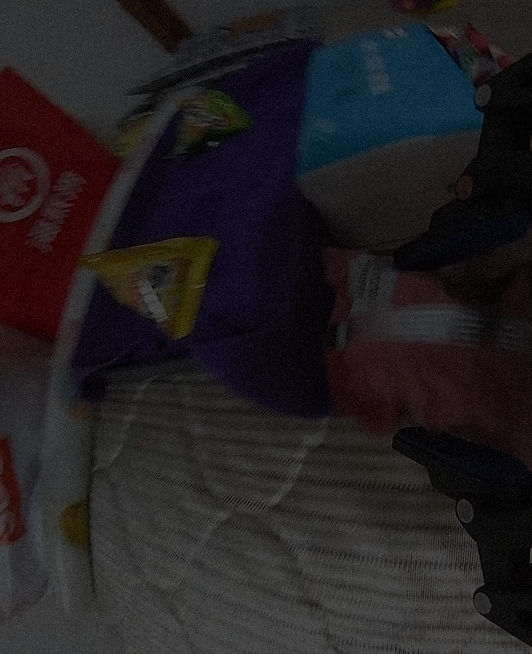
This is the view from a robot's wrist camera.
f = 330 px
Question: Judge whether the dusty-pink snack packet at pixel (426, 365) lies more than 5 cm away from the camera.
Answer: yes

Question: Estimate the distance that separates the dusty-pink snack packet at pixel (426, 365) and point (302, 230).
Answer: ~8.0 cm

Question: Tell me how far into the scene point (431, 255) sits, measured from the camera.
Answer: ~8.8 cm

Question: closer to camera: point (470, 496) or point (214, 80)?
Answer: point (470, 496)

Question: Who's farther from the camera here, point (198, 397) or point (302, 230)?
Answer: point (198, 397)

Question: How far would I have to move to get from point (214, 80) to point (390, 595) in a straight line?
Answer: ~57.0 cm

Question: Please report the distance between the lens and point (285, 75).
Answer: ~27.3 cm

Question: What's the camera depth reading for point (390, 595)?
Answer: ~9.4 cm

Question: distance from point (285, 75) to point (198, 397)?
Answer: ~32.0 cm

